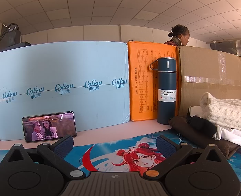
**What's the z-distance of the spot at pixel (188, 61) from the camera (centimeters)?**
Close to 42.9 cm.

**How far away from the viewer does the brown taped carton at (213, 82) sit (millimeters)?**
420 mm, roughly.

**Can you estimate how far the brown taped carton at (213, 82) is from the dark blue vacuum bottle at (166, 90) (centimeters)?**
Around 23.4 cm.

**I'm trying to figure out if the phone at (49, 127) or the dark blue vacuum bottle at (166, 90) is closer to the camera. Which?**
That's the phone.

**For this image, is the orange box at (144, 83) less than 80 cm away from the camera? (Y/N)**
Y

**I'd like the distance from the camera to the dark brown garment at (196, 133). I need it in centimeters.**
It's roughly 25.6 cm from the lens.

